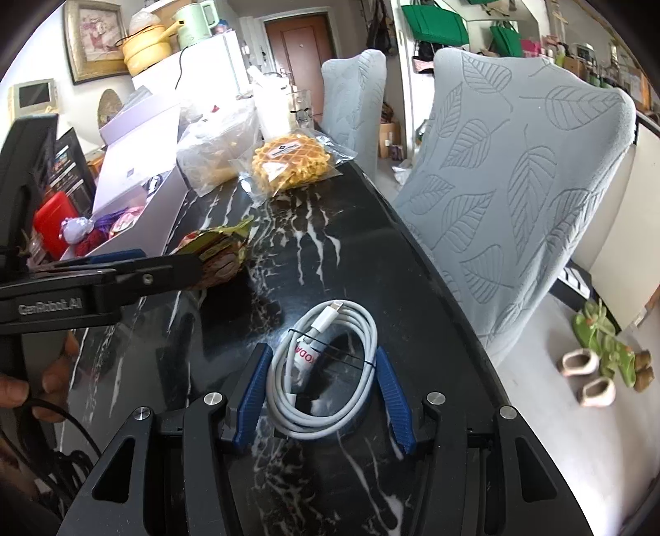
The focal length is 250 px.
Input: What is the range offset of the surface at [523, 387] behind the surface at [383, 353]? Give it in inches. Return JSON.
Output: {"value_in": 22.2}
Input: distance from the surface at [383, 353] to the surface at [387, 478]? Give it in inches. Return JSON.
Output: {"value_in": 2.5}
Input: Please determine how far apart the surface at [278, 321] and the surface at [523, 387] are. Give it in inches. Return JSON.
Output: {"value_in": 39.4}
Input: Compute the norm of the vector from the surface at [167, 171] to the surface at [364, 85]. Give it in inches. Return JSON.
Output: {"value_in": 18.5}
